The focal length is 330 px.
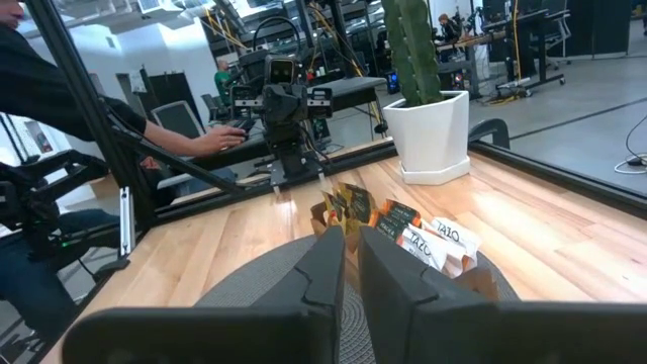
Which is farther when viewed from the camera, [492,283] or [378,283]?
[492,283]

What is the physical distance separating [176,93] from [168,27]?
0.959 meters

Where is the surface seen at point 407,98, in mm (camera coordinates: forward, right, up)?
(577, 153, 151)

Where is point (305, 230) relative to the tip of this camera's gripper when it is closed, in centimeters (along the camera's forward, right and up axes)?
(43.2, -3.5, -5.7)

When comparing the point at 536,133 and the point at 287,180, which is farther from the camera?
the point at 536,133

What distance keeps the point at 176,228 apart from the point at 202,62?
4.885m

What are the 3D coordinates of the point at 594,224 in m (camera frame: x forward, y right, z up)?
(0.366, 0.309, -0.046)

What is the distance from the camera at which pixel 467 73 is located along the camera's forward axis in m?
4.907

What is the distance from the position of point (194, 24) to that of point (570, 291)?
18.099 ft

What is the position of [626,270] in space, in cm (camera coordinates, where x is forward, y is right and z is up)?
(29.8, 28.1, -7.9)

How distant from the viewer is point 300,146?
747mm

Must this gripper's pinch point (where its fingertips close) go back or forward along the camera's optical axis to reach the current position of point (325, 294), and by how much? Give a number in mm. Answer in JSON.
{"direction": "back", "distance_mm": 47}

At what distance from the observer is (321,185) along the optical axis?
0.718 metres

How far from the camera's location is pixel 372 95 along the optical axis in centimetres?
109.9

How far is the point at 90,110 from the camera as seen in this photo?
65.9cm

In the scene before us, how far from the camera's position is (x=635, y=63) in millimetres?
4214

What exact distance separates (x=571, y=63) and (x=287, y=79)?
634.0cm

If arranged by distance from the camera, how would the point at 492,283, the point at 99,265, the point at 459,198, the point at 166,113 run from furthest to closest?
the point at 166,113 > the point at 99,265 > the point at 459,198 > the point at 492,283

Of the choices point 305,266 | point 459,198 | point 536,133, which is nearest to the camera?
point 305,266

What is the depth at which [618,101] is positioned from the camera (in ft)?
10.268

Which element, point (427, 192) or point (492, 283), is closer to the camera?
point (492, 283)

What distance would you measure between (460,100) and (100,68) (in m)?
5.781

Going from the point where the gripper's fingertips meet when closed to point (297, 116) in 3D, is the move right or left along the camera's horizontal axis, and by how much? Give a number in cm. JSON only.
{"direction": "left", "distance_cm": 5.0}

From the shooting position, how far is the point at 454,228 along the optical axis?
28.5 centimetres

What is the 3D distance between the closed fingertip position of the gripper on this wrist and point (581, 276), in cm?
31.2

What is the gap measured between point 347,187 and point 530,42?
5.235 metres

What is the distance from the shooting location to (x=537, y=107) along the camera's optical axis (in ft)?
11.984
